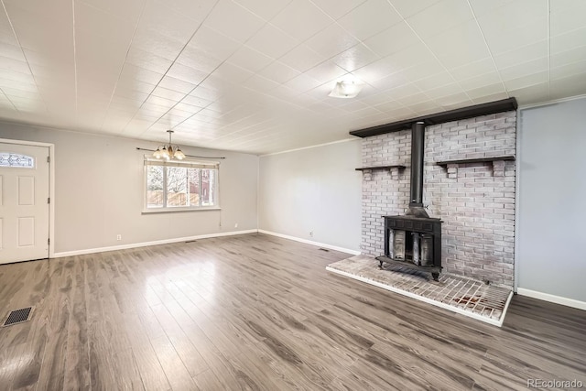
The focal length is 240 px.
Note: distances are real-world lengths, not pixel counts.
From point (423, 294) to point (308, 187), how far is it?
391 centimetres

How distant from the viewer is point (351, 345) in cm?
219

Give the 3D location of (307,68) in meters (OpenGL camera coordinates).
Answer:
(0.15, 1.31, -2.42)

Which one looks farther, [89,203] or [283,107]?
[89,203]

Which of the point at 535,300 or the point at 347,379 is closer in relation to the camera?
the point at 347,379

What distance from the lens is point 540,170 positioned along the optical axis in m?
3.24

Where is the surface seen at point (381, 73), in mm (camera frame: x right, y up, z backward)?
(950, 1309, -2539)

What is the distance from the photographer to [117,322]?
8.27 feet

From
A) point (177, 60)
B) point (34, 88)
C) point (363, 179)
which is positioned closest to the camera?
point (177, 60)

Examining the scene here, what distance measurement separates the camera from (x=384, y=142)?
4805 millimetres

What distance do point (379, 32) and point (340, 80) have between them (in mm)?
805

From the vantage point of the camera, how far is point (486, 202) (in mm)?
3611

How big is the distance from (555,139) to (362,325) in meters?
3.54

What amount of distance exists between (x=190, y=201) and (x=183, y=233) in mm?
920

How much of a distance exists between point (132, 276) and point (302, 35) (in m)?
4.26

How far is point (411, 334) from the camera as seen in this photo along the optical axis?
2.37m

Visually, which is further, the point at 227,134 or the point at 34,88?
the point at 227,134

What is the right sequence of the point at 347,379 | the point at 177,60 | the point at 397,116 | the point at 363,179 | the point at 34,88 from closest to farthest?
the point at 347,379, the point at 177,60, the point at 34,88, the point at 397,116, the point at 363,179

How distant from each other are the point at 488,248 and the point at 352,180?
2.72 meters

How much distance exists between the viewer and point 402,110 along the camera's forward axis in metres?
3.68

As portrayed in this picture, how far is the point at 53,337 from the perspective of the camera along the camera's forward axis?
2250 millimetres

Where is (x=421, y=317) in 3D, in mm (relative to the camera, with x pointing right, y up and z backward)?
(1472, -1394, -2703)

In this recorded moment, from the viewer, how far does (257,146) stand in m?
6.52
